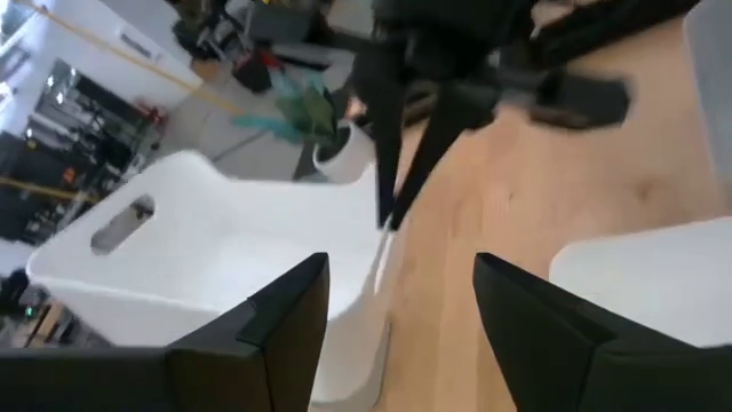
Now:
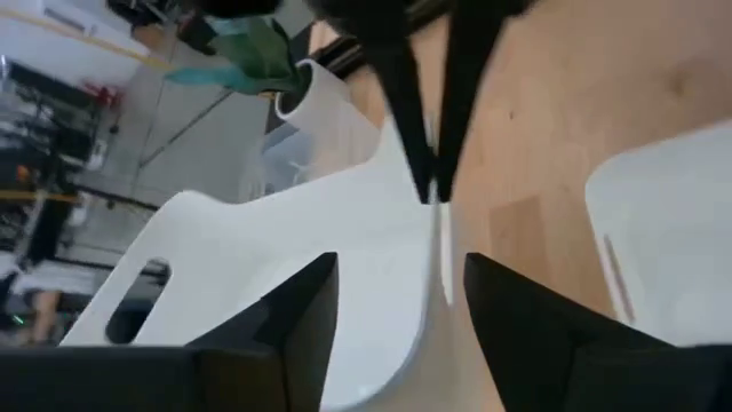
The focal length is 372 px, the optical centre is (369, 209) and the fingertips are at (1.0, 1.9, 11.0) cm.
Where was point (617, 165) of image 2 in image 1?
[574, 250]
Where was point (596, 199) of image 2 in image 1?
[558, 274]
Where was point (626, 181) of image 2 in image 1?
[583, 264]
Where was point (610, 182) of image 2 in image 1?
[569, 262]
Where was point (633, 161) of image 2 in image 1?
[587, 249]
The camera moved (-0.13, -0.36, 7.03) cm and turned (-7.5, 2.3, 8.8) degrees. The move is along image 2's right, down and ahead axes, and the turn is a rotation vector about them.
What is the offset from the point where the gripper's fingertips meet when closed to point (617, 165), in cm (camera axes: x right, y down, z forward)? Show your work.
Match in image 1: (574, 250)
Lens distortion: small
Without the rotation = (574, 250) rotated by (7.5, -2.3, -8.8) degrees = (555, 171)
Parallax in x = 555 - 617 = -62 px
Pixels from centre = 555 - 369 = 186 px
Depth = (focal length · move right - pixels from centre · move ahead) / parallax = (372 · (-0.13) - 186 · 7.03) / (-62) = (-48.36 - 1307.58) / (-62) = -1355.94 / (-62) = 21.9 cm
Right of the camera ≈ 14.8 cm
Down from the camera ≈ -2.6 cm
From the fingertips = (right, down, depth) - fingertips = (14.8, -2.6, 21.9) - (1.0, 1.9, 11.0) = (13.8, -4.5, 10.9) cm
Between the fingers? no
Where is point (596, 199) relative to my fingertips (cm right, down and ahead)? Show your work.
Match in image 1: (558, 274)
Lens distortion: small
Without the rotation = (558, 274) rotated by (7.5, -2.3, -8.8) degrees = (542, 197)
Parallax in x = 542 - 596 = -54 px
Pixels from centre = 542 - 369 = 173 px
Depth = (focal length · move right - pixels from centre · move ahead) / parallax = (372 · (-0.13) - 173 · 7.03) / (-54) = (-48.36 - 1216.19) / (-54) = -1264.55 / (-54) = 23.4 cm
Right of the camera ≈ 14.4 cm
Down from the camera ≈ -0.6 cm
From the fingertips = (right, down, depth) - fingertips = (14.4, -0.6, 23.4) - (1.0, 1.9, 11.0) = (13.4, -2.5, 12.4) cm
Between the fingers? no
